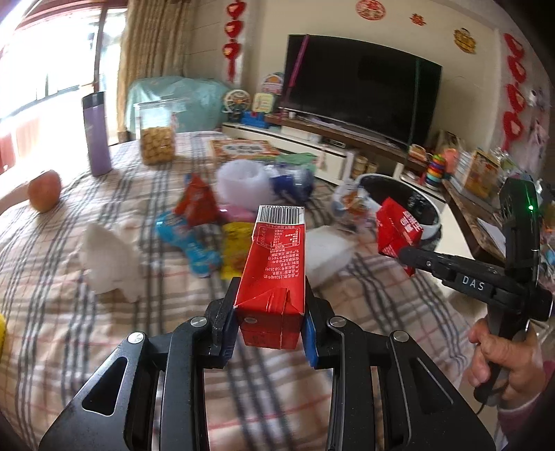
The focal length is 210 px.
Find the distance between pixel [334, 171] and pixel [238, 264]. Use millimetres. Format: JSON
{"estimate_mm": 1414}
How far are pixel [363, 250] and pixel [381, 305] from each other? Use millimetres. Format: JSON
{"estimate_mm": 88}
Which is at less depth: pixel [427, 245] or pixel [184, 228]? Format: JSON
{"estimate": "pixel [184, 228]"}
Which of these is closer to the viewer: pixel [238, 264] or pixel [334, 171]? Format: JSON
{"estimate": "pixel [238, 264]"}
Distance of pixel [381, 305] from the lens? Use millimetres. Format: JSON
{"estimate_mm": 195}
